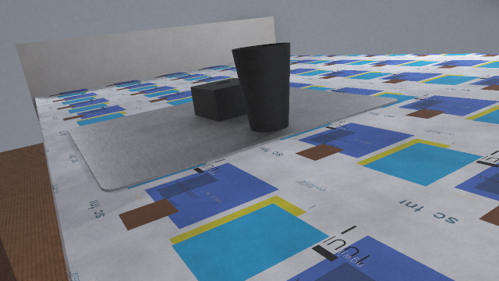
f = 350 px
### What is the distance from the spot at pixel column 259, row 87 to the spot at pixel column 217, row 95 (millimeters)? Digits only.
116

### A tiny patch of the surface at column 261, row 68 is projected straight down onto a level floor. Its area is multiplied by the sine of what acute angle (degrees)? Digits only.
6

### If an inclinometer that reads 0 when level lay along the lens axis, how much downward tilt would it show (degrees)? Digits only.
17

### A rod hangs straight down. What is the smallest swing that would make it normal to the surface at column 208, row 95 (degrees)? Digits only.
90

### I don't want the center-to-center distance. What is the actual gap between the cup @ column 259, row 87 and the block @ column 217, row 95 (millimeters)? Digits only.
61

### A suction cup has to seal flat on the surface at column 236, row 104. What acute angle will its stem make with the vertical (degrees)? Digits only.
90

